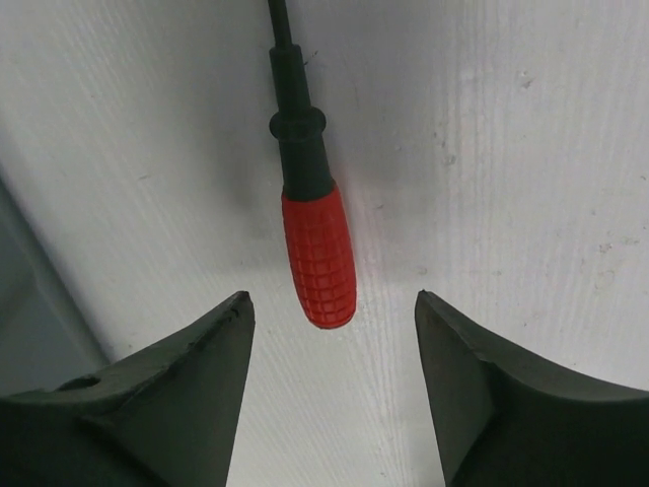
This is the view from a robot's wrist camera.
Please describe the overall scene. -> A tool with a red and black handle and a thin dark shaft lies on a pale, lightly marked surface. Two dark gripper fingers enter from the lower corners of the view, and part of a grey object is visible at the left edge.
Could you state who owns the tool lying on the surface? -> The photo does not show who owns the tool, so I cannot tell.
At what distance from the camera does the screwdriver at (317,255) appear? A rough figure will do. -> 150 mm
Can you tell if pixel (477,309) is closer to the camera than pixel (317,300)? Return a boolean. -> False
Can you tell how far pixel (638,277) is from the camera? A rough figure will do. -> 173 mm
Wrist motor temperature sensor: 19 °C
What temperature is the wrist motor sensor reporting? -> The wrist motor sensor is reporting a temperature of 19 °C.
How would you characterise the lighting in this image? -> Rather dim, with soft shadows.
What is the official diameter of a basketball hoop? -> 18 inches, or about 46 centimetres.
